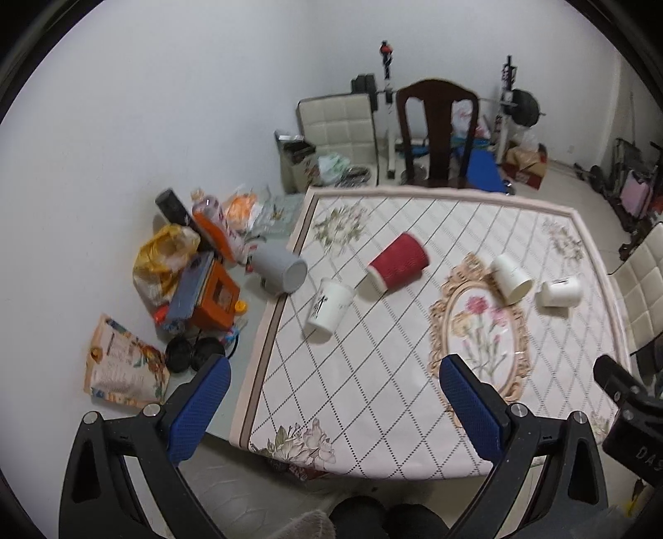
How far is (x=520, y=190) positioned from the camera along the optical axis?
1637mm

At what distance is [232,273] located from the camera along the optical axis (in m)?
0.64

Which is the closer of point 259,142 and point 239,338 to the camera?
point 239,338

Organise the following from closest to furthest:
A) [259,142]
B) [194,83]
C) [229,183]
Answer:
[194,83], [229,183], [259,142]

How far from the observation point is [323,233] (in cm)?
64.6

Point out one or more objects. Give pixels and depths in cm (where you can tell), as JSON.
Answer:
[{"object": "red ribbed cup", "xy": [399, 266], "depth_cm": 47.4}, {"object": "dark wooden chair", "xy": [437, 133], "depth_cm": 102.5}, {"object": "small white cup", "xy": [560, 291]}, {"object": "patterned tablecloth", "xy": [373, 373], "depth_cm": 43.1}, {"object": "grey cup", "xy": [279, 274], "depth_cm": 50.6}, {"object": "orange box", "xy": [211, 297], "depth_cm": 48.0}]

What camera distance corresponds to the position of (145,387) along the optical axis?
406 mm

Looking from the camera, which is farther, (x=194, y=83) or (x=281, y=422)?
(x=194, y=83)

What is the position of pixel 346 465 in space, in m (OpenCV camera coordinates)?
(0.021, 0.307, 0.345)

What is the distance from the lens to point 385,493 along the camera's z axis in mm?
756

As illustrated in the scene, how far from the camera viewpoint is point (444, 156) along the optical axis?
1.11 meters

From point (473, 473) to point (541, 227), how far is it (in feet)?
2.10

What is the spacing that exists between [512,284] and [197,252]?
28.23 inches

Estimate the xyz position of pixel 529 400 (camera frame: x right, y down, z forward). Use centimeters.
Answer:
(36.4, 22.1, 32.8)

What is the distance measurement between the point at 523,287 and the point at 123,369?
825 millimetres

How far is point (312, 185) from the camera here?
1.17 m

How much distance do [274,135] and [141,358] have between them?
3.400ft

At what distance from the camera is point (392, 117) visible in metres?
1.87
